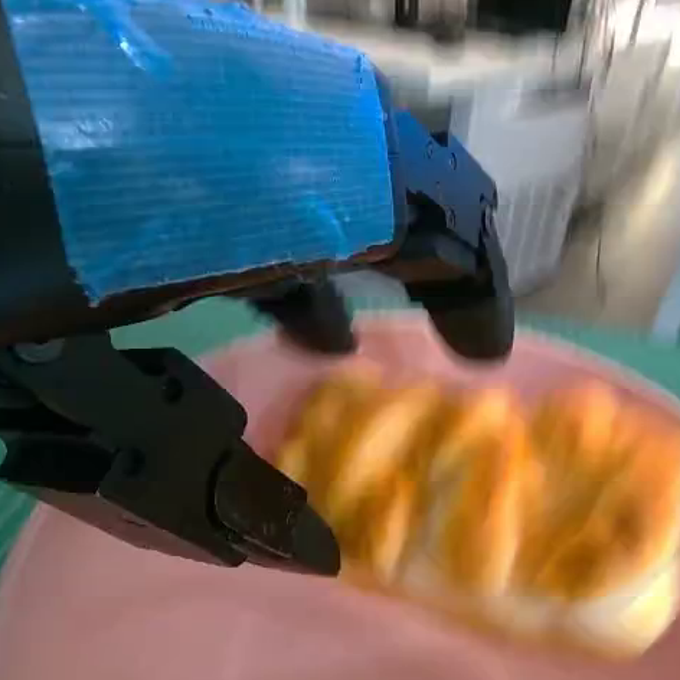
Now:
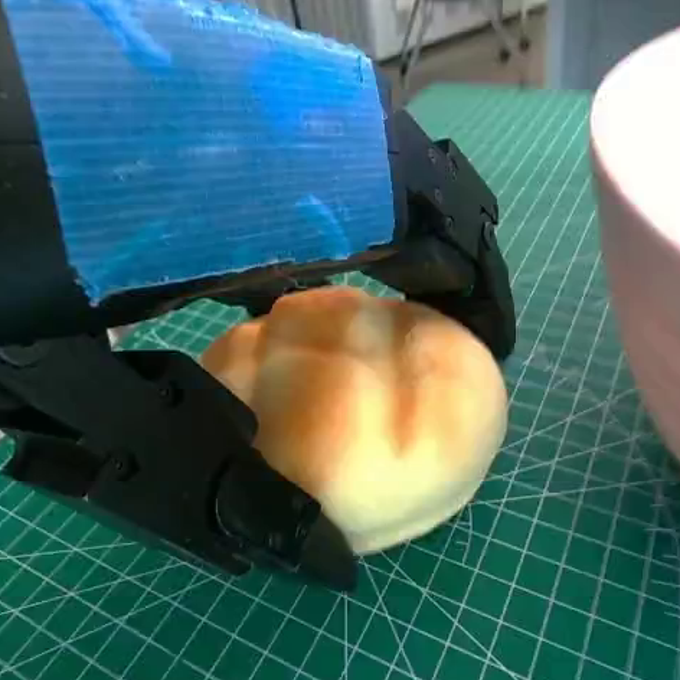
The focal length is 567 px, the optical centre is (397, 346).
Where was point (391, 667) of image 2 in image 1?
out of view
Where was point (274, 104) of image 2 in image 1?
moved
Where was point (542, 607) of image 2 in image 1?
out of view
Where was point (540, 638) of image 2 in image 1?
out of view
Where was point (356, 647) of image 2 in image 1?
out of view
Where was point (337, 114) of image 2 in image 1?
moved
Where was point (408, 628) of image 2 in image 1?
out of view
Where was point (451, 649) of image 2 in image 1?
out of view
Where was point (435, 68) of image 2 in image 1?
hidden
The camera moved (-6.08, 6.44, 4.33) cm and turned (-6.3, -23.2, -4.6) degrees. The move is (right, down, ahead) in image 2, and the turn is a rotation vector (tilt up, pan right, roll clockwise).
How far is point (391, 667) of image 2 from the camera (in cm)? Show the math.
Match in image 1: out of view, so can't triangulate
Depth ≈ 12.7 cm
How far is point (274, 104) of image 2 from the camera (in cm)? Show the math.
Match in image 1: it moved, so can't triangulate
Depth ≈ 6.7 cm
